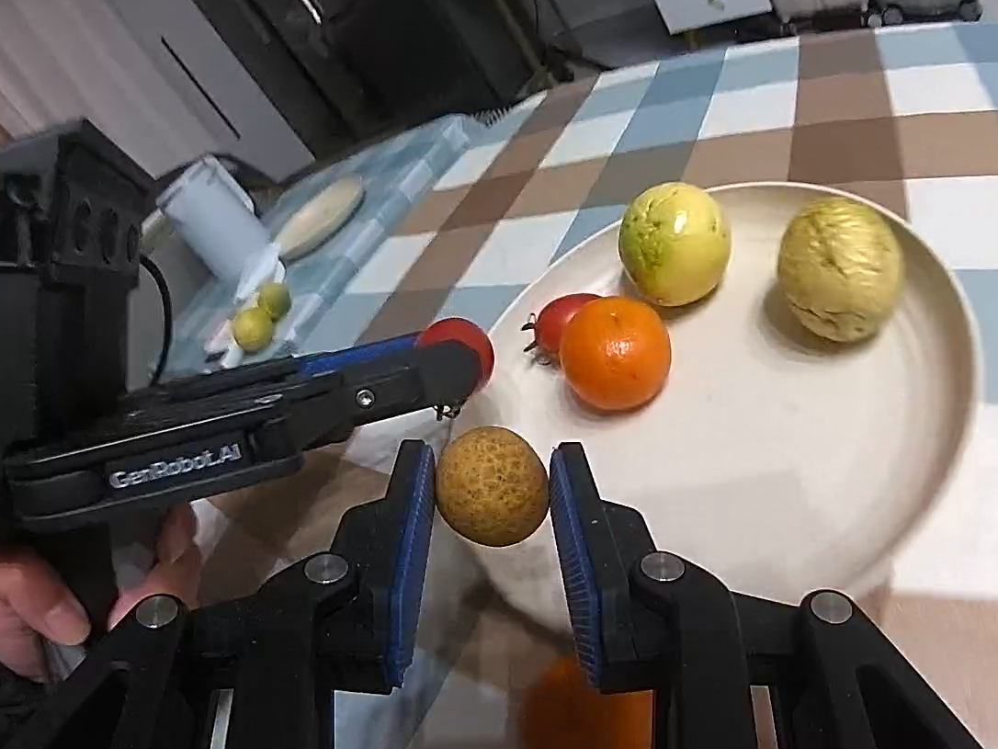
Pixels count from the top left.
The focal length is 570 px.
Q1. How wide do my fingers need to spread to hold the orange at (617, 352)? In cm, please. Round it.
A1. About 4 centimeters.

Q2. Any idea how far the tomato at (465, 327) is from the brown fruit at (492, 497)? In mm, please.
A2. Just about 84 millimeters.

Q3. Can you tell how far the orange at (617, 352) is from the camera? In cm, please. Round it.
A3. That's 19 centimeters.

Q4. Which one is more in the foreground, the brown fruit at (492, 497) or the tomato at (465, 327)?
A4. The brown fruit is the nearer one.

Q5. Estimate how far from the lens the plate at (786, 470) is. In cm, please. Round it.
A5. The camera is 16 centimeters from the plate at (786, 470).

